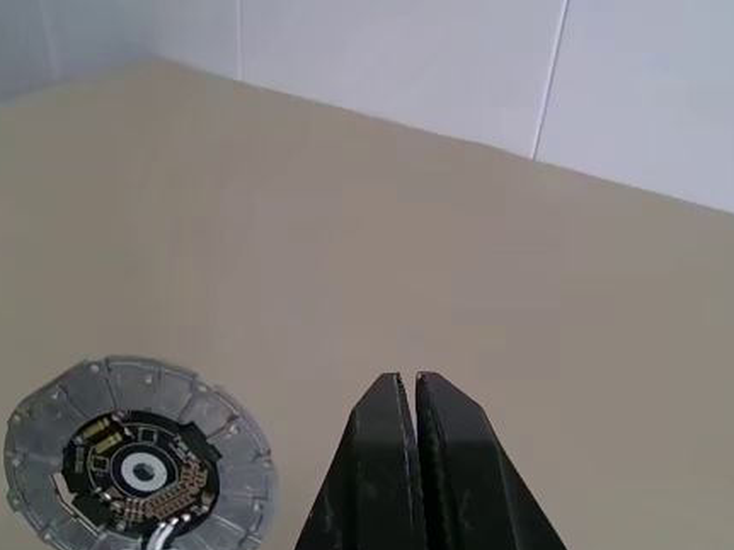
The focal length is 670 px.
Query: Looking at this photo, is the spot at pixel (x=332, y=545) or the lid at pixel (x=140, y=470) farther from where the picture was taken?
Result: lid at pixel (x=140, y=470)
